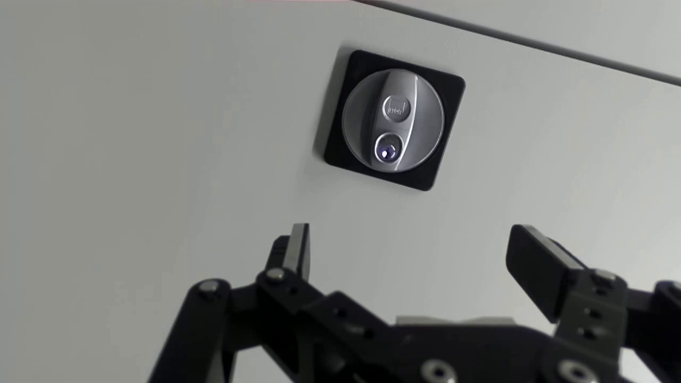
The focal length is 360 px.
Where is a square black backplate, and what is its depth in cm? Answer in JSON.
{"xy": [367, 63], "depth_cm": 26.5}
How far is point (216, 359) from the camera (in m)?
0.085
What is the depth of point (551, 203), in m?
0.279
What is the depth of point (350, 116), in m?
0.271
